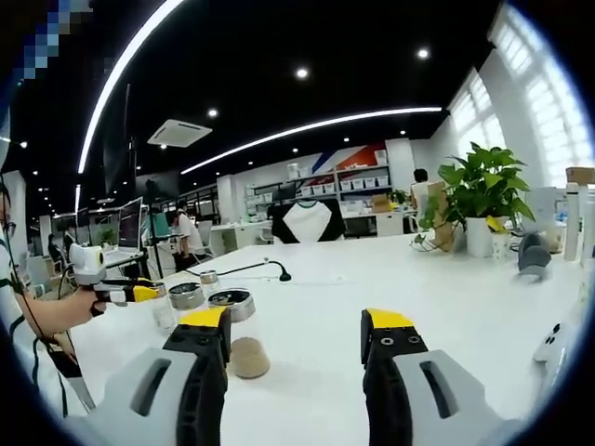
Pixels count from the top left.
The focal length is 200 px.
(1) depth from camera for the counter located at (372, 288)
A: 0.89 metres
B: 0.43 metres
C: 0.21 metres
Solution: B: 0.43 metres
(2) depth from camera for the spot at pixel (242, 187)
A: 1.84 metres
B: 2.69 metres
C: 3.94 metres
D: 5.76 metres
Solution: D: 5.76 metres
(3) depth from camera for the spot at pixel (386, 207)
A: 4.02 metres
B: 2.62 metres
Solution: B: 2.62 metres
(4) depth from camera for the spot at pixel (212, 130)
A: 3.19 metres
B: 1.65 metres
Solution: A: 3.19 metres
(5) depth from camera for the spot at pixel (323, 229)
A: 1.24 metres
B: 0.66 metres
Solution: A: 1.24 metres
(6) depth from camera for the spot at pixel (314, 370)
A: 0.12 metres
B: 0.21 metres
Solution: B: 0.21 metres
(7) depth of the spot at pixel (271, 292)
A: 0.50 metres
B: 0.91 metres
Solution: A: 0.50 metres
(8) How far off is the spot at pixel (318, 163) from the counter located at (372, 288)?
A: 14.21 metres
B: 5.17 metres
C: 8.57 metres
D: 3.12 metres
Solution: B: 5.17 metres
